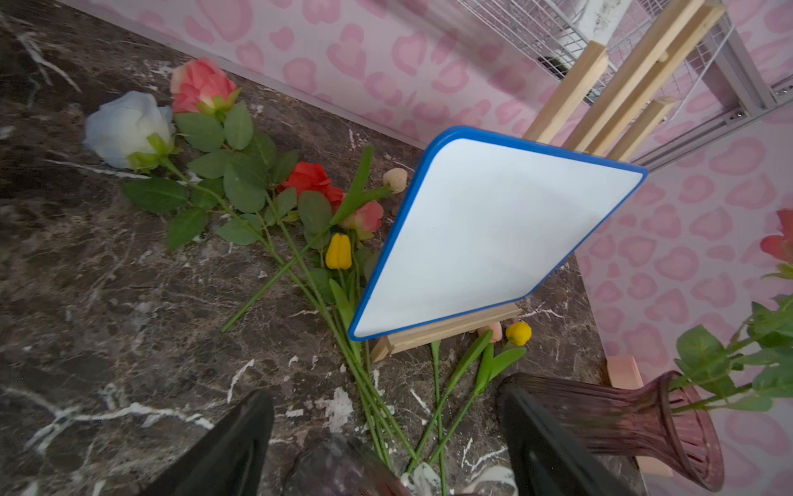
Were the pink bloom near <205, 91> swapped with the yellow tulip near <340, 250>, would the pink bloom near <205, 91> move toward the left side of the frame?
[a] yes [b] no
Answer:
b
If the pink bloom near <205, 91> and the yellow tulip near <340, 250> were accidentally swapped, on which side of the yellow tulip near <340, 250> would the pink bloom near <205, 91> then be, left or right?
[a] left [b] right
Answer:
b
